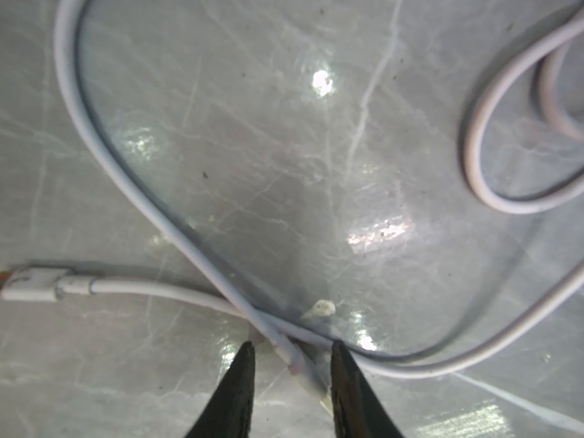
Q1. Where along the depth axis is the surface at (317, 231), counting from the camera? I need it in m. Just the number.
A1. 0.089

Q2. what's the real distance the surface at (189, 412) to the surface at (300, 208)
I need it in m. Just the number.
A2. 0.102

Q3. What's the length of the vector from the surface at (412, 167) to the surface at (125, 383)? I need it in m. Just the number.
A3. 0.141

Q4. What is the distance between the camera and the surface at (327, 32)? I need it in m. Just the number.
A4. 0.071

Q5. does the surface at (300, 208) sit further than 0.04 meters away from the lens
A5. Yes

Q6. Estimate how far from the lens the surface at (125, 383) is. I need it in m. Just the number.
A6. 0.106

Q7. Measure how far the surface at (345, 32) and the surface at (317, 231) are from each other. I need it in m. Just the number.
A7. 0.059

